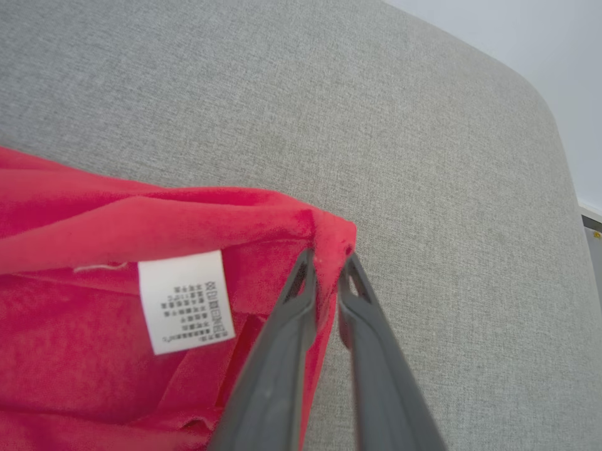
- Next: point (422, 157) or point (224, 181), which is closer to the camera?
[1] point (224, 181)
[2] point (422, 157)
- 1
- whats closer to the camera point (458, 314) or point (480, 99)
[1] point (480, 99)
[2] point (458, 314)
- 2
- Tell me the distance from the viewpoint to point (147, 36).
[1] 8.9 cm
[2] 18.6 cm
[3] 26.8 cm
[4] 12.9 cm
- 2
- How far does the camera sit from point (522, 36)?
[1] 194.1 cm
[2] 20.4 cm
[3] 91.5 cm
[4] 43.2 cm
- 4
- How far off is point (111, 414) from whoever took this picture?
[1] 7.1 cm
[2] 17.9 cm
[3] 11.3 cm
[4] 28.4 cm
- 3
